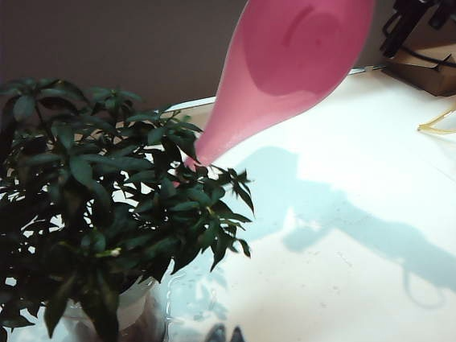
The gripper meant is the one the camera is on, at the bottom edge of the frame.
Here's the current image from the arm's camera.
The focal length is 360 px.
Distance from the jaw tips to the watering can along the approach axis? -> 0.326m
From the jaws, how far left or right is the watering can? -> right 0.032m
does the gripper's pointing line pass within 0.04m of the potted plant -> no
